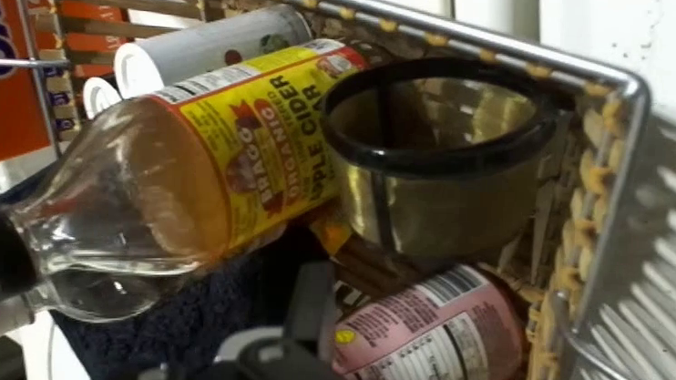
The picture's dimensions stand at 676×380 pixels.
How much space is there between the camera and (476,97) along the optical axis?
0.752ft

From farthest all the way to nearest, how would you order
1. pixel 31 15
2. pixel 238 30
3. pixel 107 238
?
pixel 31 15 → pixel 238 30 → pixel 107 238

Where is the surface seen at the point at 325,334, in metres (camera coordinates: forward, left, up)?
(0.133, 0.002, -0.029)

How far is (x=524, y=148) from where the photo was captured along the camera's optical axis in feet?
0.616

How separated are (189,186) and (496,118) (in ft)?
0.341

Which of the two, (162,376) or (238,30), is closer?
(162,376)

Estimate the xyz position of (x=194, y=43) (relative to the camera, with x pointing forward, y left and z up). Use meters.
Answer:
(0.267, 0.055, 0.057)

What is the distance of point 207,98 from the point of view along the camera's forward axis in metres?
0.227

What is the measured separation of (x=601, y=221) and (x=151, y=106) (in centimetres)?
14.9

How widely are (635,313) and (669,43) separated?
0.124m

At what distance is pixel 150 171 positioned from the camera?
220 mm

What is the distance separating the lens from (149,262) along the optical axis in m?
0.224

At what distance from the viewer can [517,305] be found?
0.237m

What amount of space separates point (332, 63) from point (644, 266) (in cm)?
16.5

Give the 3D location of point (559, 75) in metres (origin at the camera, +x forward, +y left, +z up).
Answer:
(0.198, -0.067, 0.035)

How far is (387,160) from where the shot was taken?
0.611 ft

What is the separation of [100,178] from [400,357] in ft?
0.367

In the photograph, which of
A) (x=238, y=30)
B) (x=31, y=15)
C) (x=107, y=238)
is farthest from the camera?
(x=31, y=15)

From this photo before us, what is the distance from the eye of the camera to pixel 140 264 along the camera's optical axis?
224 mm

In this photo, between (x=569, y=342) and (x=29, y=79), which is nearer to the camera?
(x=569, y=342)

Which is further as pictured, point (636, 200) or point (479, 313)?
point (636, 200)

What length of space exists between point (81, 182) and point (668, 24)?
22.0 centimetres

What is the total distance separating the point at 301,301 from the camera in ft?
0.442
